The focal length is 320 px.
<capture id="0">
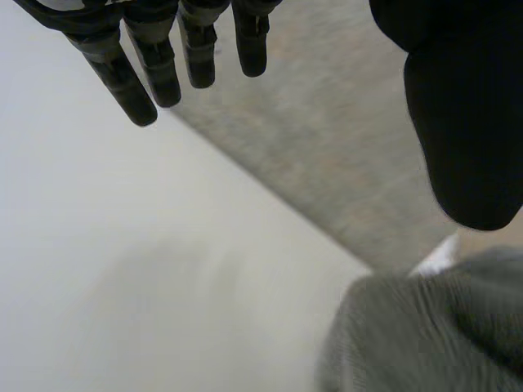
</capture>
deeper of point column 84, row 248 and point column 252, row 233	Point column 252, row 233.
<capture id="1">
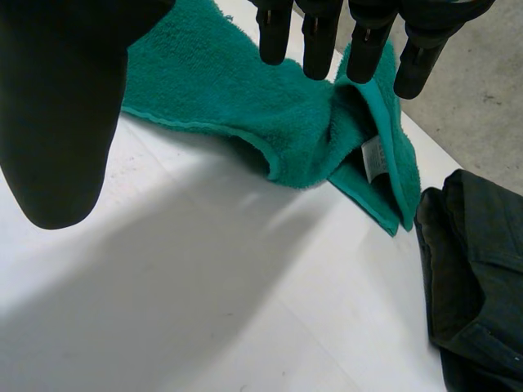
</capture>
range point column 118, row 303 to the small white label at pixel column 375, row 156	251 mm.
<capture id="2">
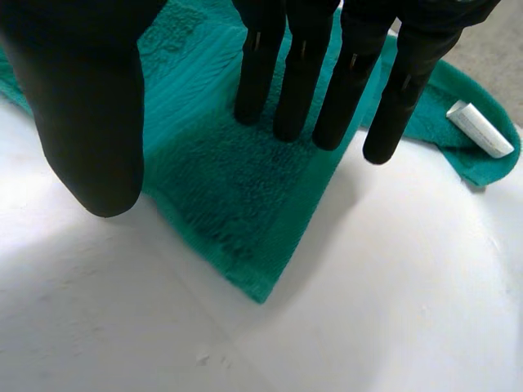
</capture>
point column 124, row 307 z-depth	94 mm.
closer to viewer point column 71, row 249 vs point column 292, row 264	Point column 71, row 249.
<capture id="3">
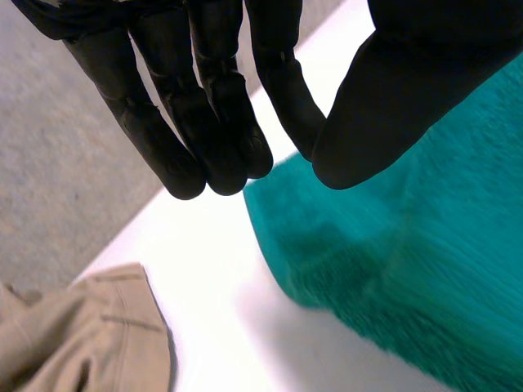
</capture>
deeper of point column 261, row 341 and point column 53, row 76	Point column 53, row 76.
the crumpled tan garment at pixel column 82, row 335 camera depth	239 mm.
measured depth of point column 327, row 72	500 mm.
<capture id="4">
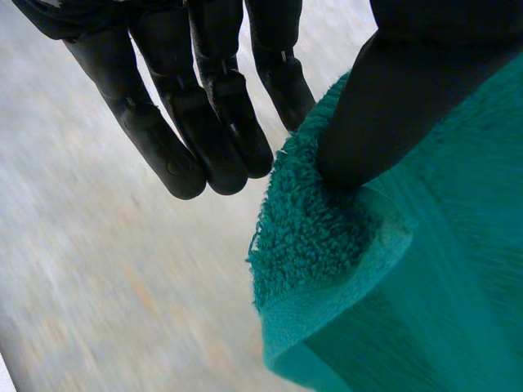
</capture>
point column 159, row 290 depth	525 mm.
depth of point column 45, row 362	505 mm.
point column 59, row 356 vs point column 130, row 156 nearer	Point column 59, row 356.
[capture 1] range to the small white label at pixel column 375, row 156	306 mm.
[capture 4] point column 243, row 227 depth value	553 mm.
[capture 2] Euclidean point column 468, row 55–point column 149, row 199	538 mm.
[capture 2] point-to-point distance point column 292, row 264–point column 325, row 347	31 mm.
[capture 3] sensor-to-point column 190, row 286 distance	324 mm.
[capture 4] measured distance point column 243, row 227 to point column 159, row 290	172 mm.
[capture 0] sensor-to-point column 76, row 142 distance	437 mm.
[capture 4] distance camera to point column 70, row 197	611 mm.
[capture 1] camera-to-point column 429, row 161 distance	497 mm.
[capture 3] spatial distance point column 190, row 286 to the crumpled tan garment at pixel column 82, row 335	106 mm.
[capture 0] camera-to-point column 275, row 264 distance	459 mm.
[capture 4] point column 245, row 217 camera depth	559 mm.
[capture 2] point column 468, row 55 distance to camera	470 mm.
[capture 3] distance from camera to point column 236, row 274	295 mm.
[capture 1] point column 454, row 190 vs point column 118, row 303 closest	Point column 118, row 303.
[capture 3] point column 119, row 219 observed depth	612 mm.
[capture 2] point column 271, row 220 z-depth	132 mm.
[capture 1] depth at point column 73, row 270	146 mm.
